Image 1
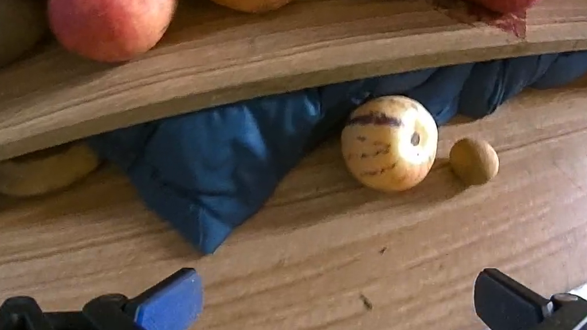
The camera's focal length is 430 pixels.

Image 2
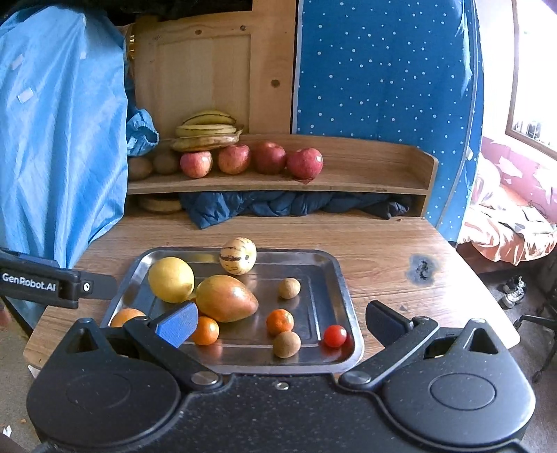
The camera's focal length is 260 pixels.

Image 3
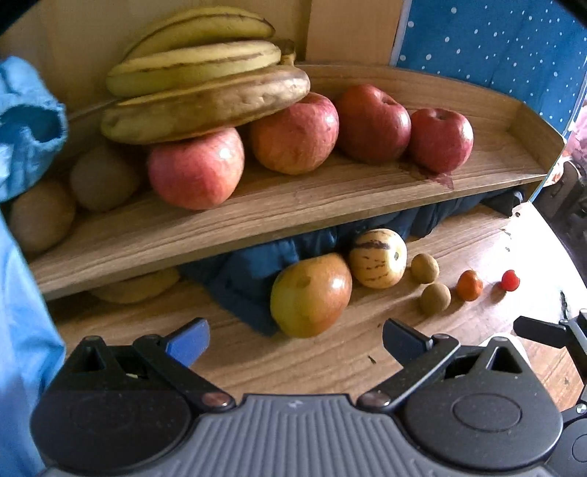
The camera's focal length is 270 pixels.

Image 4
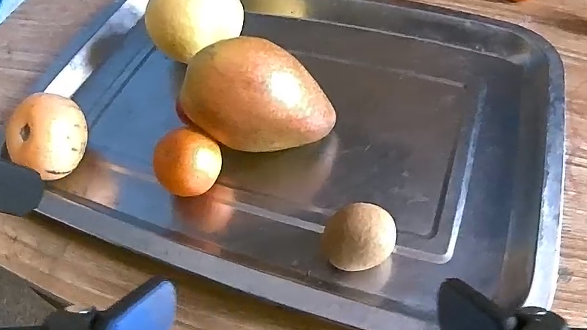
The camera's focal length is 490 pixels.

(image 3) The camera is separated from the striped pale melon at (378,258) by 19.4 centimetres.
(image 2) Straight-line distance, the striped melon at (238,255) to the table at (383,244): 25.2 centimetres.
